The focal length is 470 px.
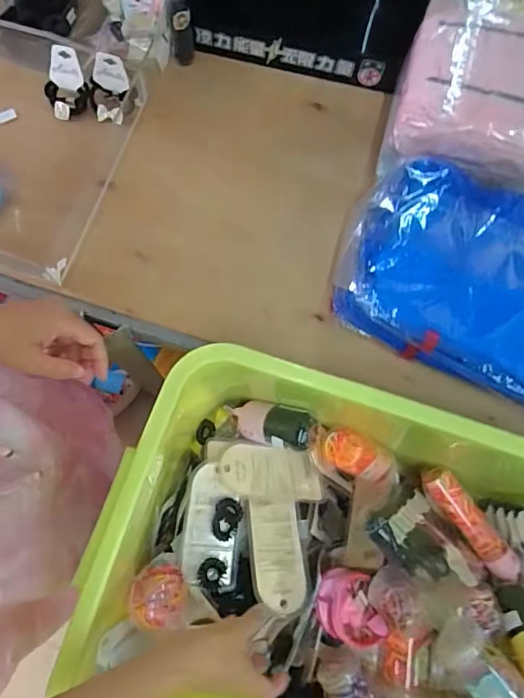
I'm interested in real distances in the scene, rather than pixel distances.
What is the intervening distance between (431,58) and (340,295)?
0.265 meters

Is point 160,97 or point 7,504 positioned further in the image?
point 160,97

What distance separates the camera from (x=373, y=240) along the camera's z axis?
0.474 meters

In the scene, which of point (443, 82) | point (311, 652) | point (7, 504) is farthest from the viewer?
point (311, 652)

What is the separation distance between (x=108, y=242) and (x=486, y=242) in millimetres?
415

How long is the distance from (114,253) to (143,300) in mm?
66

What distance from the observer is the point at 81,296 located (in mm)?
534

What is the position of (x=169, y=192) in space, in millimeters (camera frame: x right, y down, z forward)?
(-119, -204, 583)

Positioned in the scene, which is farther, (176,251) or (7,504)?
(176,251)

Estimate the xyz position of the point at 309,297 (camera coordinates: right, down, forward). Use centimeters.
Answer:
(5.5, -6.3, 55.1)

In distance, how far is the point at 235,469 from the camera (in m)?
0.597

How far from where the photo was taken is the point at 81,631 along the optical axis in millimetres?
417

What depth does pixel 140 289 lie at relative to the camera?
0.545 metres

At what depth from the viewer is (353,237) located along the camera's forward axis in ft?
1.636

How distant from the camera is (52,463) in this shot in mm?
556

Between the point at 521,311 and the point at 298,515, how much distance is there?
1.204 feet

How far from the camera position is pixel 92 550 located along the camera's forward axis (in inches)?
17.73

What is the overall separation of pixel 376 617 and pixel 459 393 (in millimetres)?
300

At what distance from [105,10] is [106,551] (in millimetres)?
672

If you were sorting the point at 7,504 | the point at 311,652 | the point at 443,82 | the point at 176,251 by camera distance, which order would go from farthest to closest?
the point at 311,652
the point at 176,251
the point at 443,82
the point at 7,504

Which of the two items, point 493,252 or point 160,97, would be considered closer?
point 493,252

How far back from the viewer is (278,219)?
0.587m

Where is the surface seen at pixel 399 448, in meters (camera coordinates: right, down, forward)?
(0.195, 0.139, 0.704)
